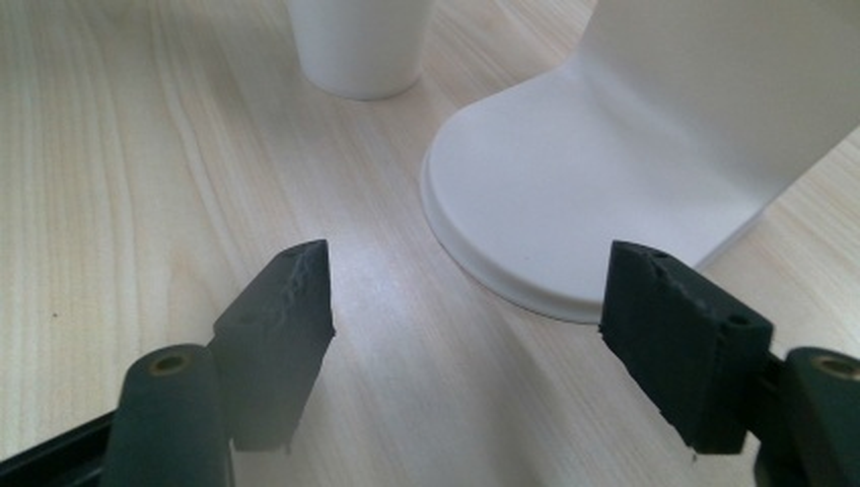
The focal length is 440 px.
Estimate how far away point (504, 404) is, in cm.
11.9
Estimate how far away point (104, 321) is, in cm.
11.9
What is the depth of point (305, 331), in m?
0.080
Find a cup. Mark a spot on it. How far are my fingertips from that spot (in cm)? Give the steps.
Where the fingertips would meet: pixel (464, 268), depth ≈ 11.2 cm
Cup: pixel (360, 35), depth ≈ 16.6 cm
Ahead = object depth − fingertip depth = 16.6 − 11.2 = 5.4 cm
Right of the fingertips ≈ -3.5 cm
Down from the fingertips ≈ -8.5 cm
Distance = √(ahead² + right² + down²) = √(5.4² + (-3.5)² + (-8.5)²) = 10.7 cm
